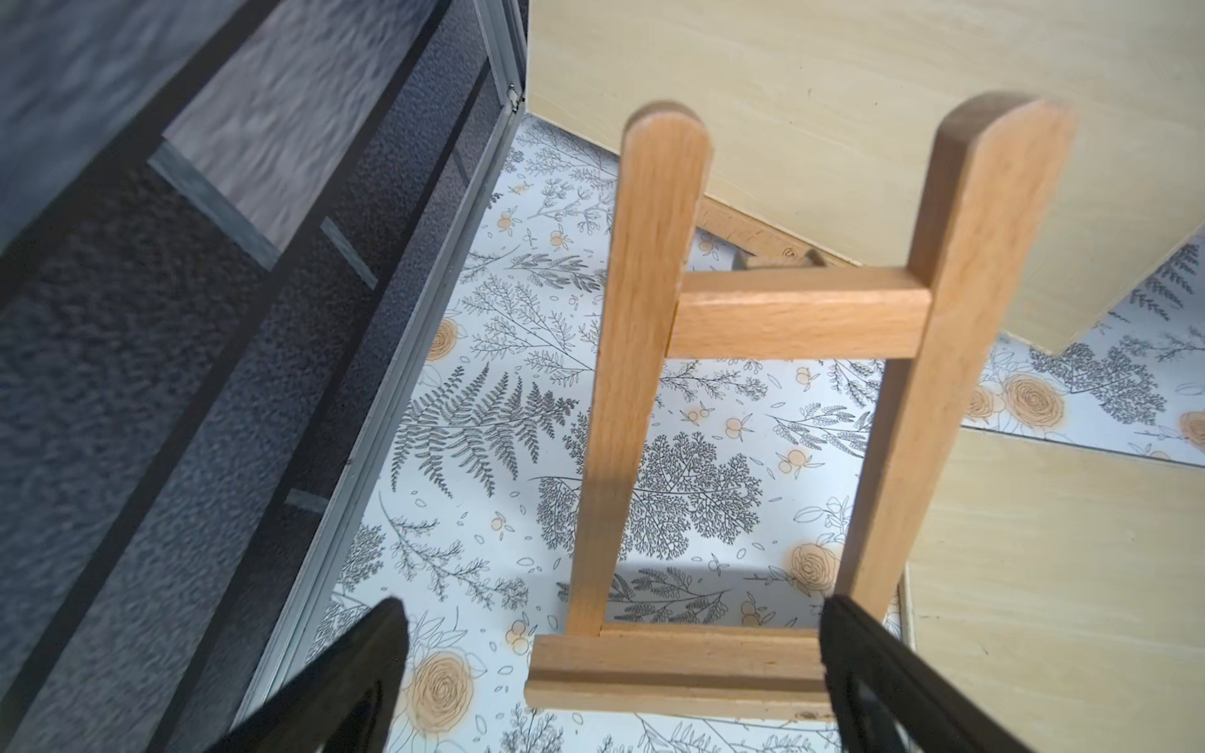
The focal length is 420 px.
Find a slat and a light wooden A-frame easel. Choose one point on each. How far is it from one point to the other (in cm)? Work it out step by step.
Slat: pixel (826, 312), depth ≈ 10.4 cm
Light wooden A-frame easel: pixel (918, 315), depth ≈ 10.3 cm
Offset across the image ≈ 2.2 cm
Depth offset = 10.4 − 10.3 = 0.1 cm
Total distance = √(offset across the image² + depth offset²) = √(2.2² + 0.1²) = 2.2 cm
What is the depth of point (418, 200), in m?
0.416
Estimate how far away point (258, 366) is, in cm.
27.5
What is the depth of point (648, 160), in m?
0.087
